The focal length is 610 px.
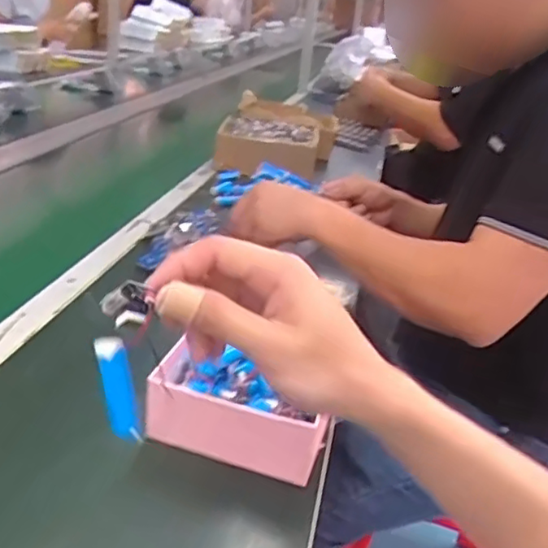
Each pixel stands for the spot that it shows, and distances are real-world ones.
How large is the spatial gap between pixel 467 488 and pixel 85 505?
29.7cm

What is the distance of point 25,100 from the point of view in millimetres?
1332

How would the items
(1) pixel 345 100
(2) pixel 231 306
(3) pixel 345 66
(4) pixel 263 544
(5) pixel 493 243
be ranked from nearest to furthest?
(2) pixel 231 306 < (4) pixel 263 544 < (5) pixel 493 243 < (1) pixel 345 100 < (3) pixel 345 66

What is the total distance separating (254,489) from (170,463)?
6.9 centimetres

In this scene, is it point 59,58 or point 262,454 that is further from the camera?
point 59,58

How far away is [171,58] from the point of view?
211.2 centimetres

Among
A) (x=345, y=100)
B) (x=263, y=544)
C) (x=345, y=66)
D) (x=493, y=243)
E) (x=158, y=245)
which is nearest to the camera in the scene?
(x=263, y=544)

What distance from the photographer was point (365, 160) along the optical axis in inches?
52.35

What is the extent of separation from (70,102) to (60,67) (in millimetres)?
385

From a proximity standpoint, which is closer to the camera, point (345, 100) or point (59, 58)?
point (345, 100)

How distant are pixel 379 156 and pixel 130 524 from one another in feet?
3.482

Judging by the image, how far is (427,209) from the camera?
38.12 inches

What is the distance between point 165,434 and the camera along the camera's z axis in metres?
0.476

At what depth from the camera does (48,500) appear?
47.1cm

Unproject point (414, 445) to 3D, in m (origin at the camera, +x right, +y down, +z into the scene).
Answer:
(0.073, 0.090, 0.316)

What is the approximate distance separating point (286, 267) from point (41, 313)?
1.322ft

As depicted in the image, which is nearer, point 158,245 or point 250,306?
point 250,306

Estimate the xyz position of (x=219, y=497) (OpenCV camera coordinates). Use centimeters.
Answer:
(-4.3, 17.4, 47.1)

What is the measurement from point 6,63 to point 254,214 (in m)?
1.473

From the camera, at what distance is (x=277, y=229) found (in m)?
0.788

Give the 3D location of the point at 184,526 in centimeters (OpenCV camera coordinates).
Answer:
(-7.0, 19.6, 47.0)

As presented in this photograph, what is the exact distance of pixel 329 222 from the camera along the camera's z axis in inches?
29.24

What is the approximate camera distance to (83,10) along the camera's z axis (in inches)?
86.26
